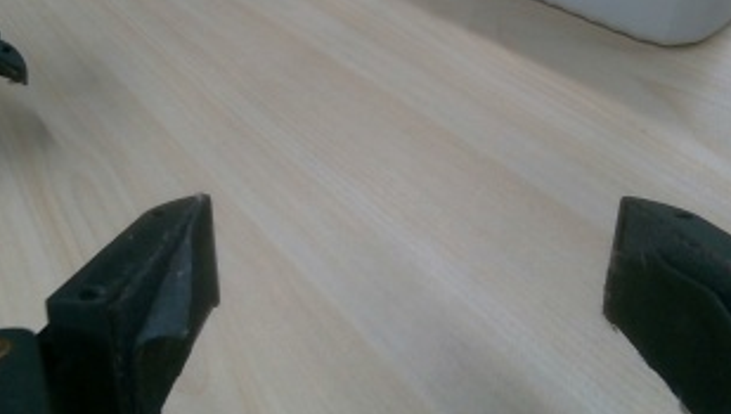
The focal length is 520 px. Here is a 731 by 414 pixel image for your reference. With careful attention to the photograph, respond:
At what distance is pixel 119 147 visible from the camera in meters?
0.234

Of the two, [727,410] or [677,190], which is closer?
[727,410]

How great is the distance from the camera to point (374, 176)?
199 mm

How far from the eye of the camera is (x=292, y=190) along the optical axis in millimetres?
202

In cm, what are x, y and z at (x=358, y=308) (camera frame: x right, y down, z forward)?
(-0.2, 3.3, 16.9)

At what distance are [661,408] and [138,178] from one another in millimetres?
206

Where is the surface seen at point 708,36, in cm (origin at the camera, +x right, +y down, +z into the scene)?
(13.8, -6.9, 20.3)

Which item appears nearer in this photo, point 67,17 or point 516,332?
point 516,332

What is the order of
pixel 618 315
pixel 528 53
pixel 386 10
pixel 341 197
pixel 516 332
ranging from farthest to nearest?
pixel 386 10 → pixel 528 53 → pixel 341 197 → pixel 516 332 → pixel 618 315

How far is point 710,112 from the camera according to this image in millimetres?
188

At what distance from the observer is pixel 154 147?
0.754ft

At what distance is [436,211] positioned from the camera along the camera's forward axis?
18.5 centimetres

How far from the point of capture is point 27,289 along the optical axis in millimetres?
197

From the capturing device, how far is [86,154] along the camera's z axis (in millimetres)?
235

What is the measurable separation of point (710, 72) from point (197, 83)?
0.739ft

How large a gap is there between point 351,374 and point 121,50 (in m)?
0.225

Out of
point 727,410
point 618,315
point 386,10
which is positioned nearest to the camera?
point 727,410

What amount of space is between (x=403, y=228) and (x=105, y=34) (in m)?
0.226

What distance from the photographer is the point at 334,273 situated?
17.8 cm

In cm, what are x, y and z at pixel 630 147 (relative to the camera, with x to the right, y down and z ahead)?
(9.6, -2.2, 18.6)

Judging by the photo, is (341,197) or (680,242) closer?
(680,242)

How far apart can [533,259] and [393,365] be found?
0.057 m

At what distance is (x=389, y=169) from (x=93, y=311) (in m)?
0.146
